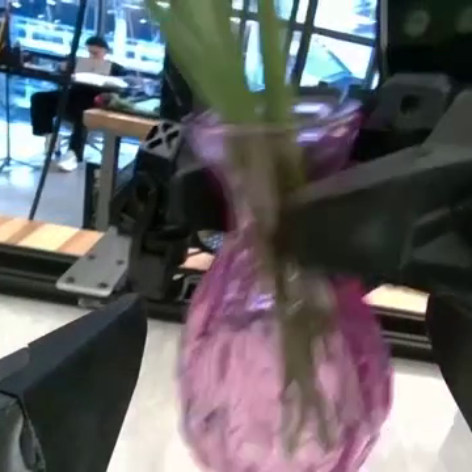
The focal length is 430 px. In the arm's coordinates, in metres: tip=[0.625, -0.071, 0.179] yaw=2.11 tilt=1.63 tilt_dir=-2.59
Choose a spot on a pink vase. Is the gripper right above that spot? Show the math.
Pink vase: at (231, 353)
Spot straight below the gripper: (287, 314)
Gap right in the image ~ -0.012 m
Gap up in the image ~ -0.013 m
Image right, in the arm's axes = (cos(yaw), sin(yaw)) = (cos(2.11), sin(2.11)) = (-0.513, 0.858)
Image up, in the arm's axes = (-sin(yaw), cos(yaw)) = (-0.858, -0.513)
Move = gap right * image right + gap up * image up = -0.012 * (-0.513, 0.858) + (-0.013) * (-0.858, -0.513) = (0.017, -0.004) m
Goal = tip + move = (0.625, -0.071) + (0.017, -0.004) = (0.642, -0.075) m
Length of the move = sqrt(0.017**2 + (-0.004)**2) = 0.017 m
Lined up (within 0.02 m)? 0.017 < 0.02, so yes
